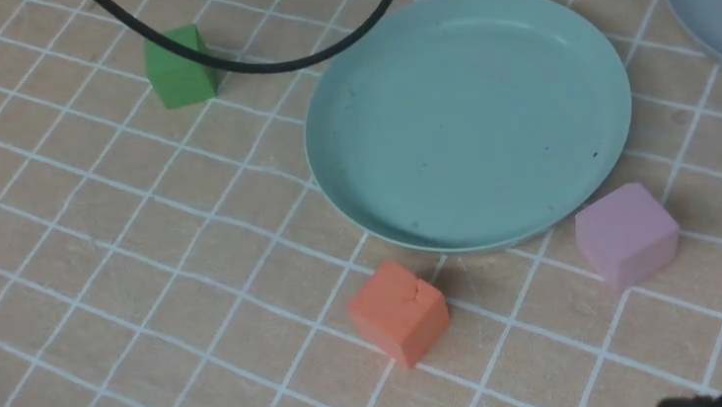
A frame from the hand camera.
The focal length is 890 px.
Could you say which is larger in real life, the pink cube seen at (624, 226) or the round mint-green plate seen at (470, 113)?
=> round mint-green plate
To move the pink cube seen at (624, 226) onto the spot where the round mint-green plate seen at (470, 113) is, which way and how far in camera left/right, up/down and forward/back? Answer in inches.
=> 2.5 left, then 2.8 up, then 3.9 forward
